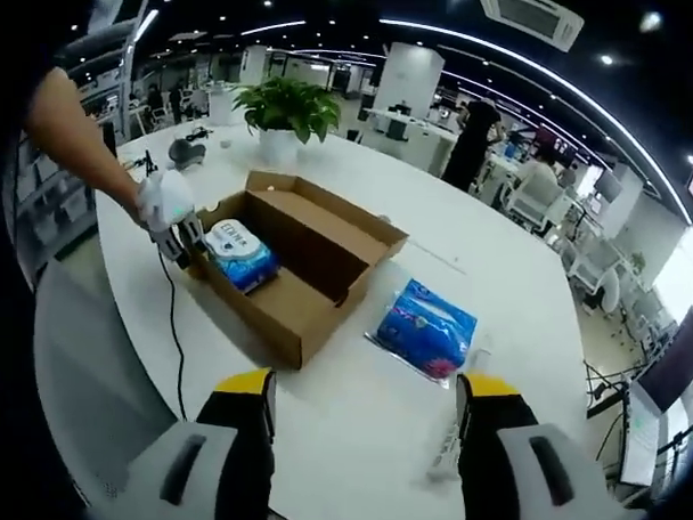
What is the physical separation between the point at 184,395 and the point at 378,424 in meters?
0.253

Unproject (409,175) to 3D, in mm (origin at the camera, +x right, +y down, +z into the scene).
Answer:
(263, -360, 944)

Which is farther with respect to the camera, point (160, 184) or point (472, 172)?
point (472, 172)

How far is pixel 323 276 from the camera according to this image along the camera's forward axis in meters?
0.388

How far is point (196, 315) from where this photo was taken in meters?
0.307

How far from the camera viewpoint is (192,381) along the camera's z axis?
0.770 ft

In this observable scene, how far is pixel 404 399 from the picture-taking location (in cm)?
27.8

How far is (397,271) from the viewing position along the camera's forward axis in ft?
1.531

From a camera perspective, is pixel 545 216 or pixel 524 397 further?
pixel 545 216

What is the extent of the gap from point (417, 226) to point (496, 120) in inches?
92.78

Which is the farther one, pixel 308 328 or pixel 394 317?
pixel 394 317

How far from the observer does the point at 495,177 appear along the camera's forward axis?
246.6cm

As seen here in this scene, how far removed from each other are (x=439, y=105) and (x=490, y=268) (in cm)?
601.7

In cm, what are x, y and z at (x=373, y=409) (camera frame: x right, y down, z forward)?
(3.2, 19.1, 26.2)

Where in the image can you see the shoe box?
(299, 266)

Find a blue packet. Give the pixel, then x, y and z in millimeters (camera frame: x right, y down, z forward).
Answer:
[425,326], at (107, 90, 303)

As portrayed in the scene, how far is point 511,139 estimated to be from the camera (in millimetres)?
4097

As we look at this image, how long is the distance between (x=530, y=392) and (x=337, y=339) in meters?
0.375

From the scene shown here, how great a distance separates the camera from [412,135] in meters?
2.870

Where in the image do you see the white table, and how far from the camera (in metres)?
(352, 433), 0.234 metres
